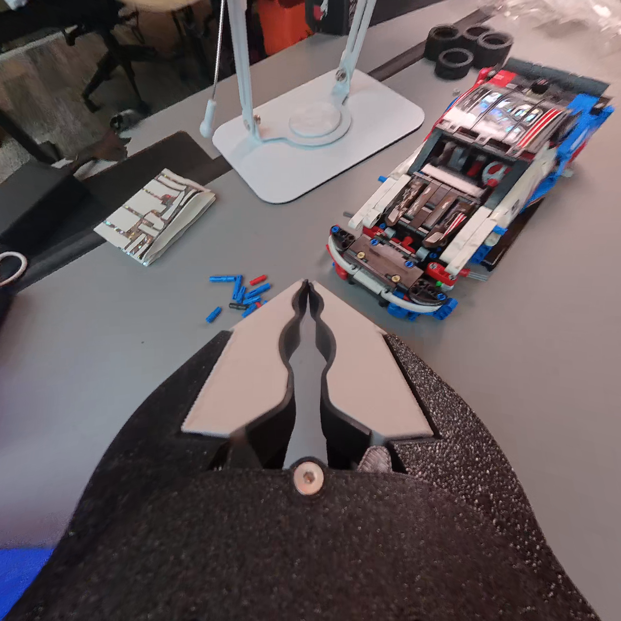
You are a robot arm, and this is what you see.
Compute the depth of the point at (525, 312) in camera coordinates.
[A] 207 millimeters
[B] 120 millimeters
A

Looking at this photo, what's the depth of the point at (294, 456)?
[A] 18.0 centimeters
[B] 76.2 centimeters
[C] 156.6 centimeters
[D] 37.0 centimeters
A

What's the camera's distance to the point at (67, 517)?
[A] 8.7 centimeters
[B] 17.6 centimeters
B

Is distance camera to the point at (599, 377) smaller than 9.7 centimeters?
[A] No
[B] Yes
A

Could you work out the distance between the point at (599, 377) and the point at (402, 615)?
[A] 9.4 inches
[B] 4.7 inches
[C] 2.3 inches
A

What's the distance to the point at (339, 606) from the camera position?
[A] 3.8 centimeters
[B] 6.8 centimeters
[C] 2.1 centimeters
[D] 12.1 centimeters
A

